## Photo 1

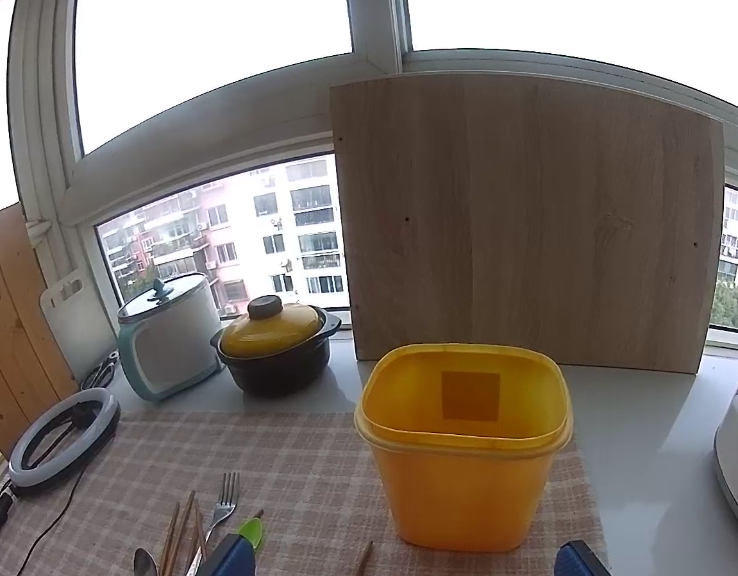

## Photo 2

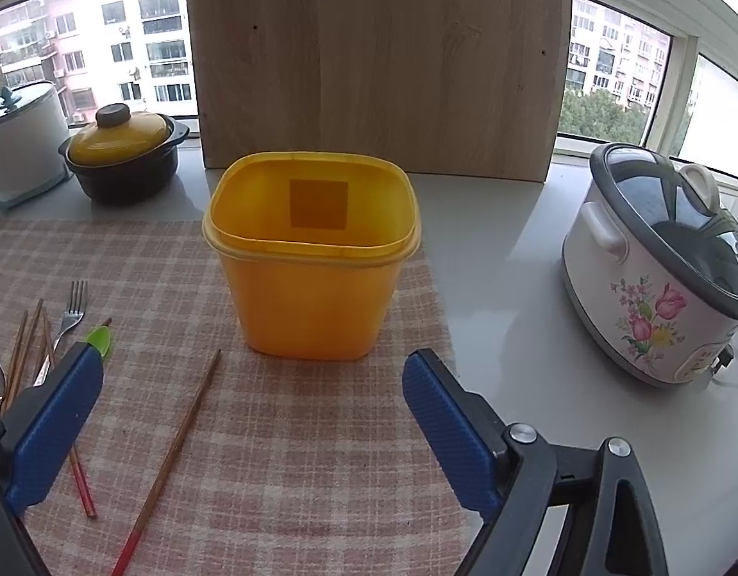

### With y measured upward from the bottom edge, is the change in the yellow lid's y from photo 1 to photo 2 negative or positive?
positive

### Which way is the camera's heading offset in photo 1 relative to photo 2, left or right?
left

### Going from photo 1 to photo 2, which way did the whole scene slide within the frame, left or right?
left

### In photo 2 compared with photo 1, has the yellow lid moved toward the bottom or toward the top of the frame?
toward the top

